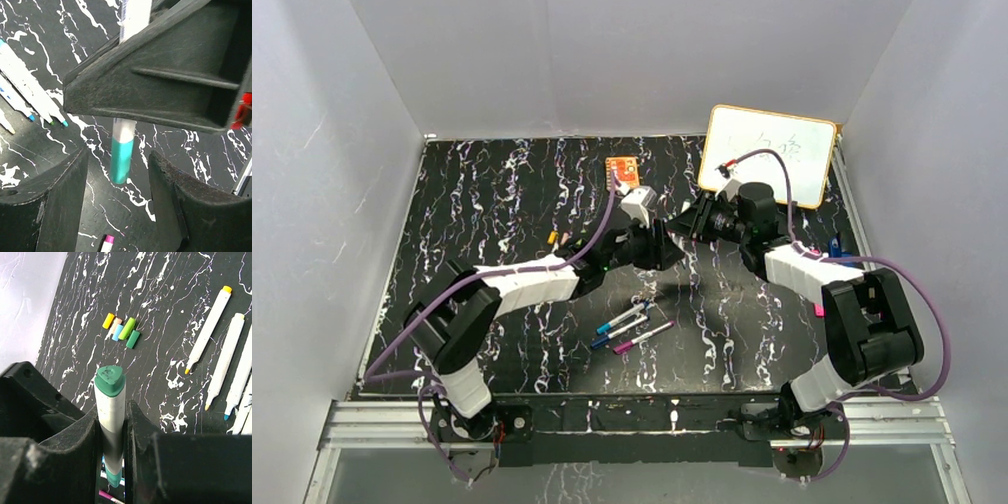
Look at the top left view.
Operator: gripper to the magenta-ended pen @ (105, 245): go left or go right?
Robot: My answer: left.
